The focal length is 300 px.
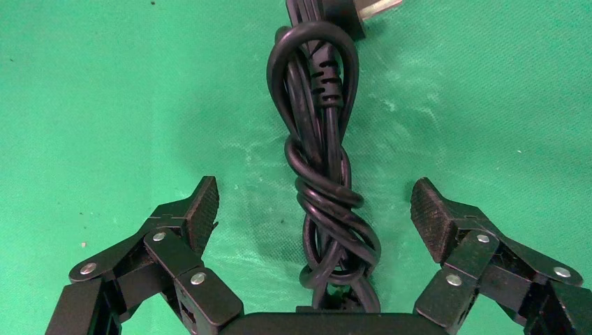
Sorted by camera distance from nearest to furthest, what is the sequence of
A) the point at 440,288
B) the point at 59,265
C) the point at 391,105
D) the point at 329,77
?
the point at 440,288 < the point at 329,77 < the point at 391,105 < the point at 59,265

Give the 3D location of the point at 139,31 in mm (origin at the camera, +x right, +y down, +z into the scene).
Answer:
(-81, -72, 155)

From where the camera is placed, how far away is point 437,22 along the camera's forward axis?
5.37 inches

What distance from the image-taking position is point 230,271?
18.2 cm

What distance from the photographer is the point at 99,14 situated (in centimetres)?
15.5

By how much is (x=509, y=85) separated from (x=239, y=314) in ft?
0.49

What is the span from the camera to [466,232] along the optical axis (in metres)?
0.11

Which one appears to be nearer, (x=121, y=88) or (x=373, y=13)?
(x=373, y=13)

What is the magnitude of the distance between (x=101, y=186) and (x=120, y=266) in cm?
10.5

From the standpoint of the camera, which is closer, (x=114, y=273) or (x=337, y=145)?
(x=114, y=273)

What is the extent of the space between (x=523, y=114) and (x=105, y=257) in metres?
0.18

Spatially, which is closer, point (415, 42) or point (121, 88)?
point (415, 42)

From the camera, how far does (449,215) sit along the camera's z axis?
121mm

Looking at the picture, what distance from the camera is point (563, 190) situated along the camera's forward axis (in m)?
0.15

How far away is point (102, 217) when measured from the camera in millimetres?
185

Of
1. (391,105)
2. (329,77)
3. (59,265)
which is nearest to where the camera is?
(329,77)

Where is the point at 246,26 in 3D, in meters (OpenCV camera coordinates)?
(-0.024, -0.070, 0.147)

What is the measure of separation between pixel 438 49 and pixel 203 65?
11.4 cm

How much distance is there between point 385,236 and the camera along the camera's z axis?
16.5cm

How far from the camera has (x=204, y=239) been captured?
0.14 meters

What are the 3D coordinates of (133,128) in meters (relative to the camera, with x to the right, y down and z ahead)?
(-0.091, -0.024, 0.168)

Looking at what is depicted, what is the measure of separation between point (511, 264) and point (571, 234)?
0.08m

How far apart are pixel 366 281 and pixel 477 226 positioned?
0.211 ft
